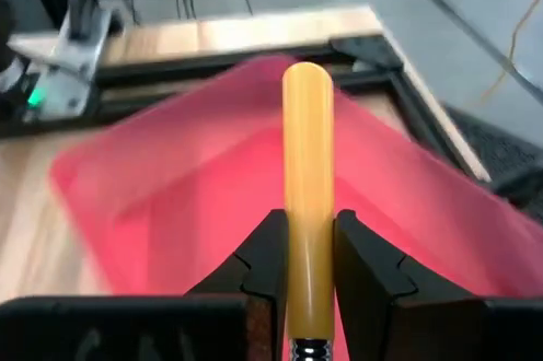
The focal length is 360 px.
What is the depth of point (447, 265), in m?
0.23
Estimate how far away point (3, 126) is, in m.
0.30
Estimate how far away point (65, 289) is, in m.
0.23
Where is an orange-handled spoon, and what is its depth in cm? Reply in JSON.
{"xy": [305, 175], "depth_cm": 10.4}
